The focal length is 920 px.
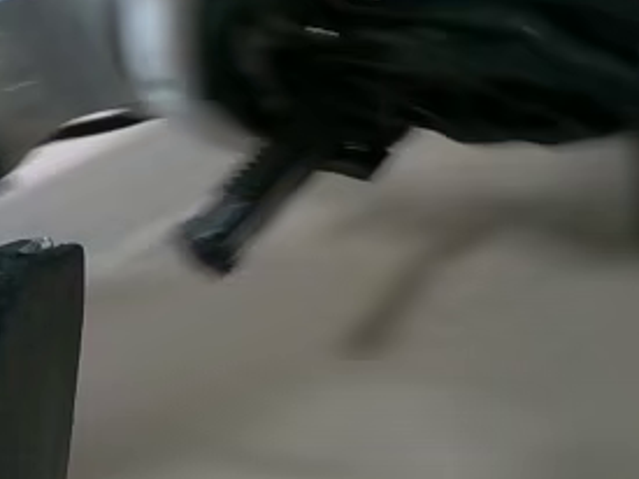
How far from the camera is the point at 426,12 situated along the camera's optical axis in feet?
0.658

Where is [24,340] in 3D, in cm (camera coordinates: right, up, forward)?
(-2.4, -0.8, 7.6)

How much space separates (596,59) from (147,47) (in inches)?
3.87

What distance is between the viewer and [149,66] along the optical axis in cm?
21.1

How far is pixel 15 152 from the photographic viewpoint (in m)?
0.263

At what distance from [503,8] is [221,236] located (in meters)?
0.077

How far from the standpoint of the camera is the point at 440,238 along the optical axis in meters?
0.252

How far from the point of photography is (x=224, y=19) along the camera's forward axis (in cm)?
20.1

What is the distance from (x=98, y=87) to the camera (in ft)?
0.812

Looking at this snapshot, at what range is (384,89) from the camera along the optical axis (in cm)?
20.9

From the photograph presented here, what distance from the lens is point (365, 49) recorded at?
206 millimetres

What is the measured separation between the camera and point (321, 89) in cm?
21.3

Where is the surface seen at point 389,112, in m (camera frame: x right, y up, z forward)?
(0.016, 0.030, 0.216)

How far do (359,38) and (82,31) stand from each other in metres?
0.078

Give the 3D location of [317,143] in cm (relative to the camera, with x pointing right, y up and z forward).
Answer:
(-0.1, 2.3, 21.4)
